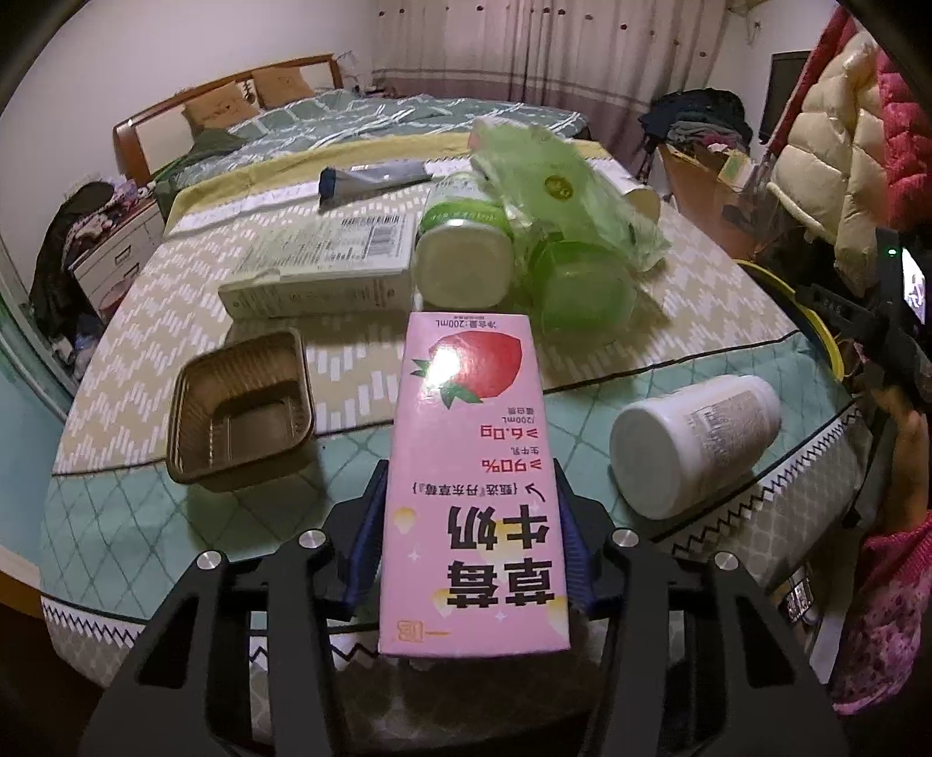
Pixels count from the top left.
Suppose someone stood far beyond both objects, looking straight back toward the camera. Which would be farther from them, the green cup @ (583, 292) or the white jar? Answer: the white jar
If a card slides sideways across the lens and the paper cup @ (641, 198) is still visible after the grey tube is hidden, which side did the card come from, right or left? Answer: left
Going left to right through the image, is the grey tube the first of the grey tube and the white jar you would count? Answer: yes
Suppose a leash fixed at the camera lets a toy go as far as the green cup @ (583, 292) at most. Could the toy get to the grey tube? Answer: no
